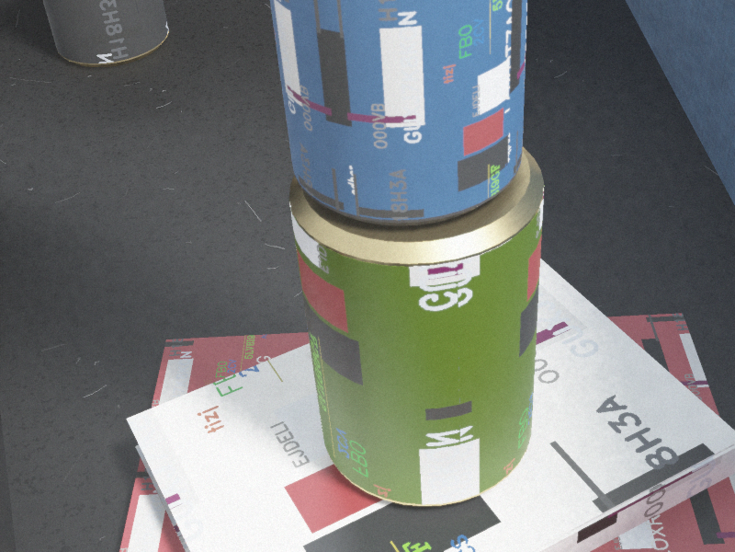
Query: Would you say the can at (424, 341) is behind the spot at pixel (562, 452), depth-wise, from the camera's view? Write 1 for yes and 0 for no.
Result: 0
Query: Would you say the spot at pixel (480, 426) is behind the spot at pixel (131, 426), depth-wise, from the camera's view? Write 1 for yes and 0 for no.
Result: 0
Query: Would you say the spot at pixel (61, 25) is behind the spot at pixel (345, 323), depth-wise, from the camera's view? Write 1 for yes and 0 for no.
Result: 1
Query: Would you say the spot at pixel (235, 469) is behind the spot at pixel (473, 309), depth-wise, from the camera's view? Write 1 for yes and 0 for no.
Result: 1
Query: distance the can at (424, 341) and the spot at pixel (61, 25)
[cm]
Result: 44.5 centimetres
